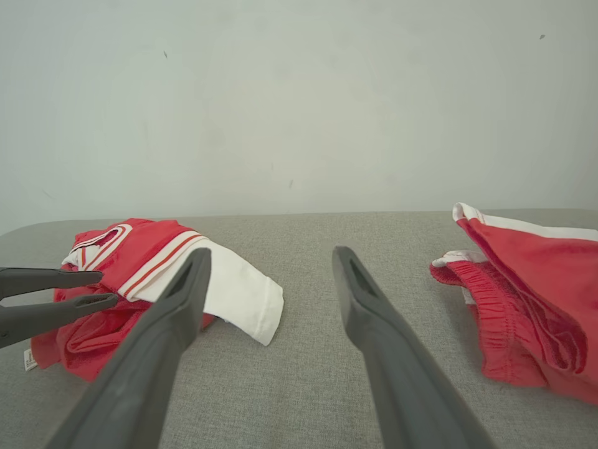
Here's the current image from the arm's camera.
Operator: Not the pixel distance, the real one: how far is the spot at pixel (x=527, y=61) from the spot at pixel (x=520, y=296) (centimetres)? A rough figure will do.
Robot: 42 centimetres
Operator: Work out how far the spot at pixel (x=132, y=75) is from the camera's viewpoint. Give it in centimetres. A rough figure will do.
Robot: 51 centimetres
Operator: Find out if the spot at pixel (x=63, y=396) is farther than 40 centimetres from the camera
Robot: No
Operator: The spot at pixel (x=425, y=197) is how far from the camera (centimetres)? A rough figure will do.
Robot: 55 centimetres
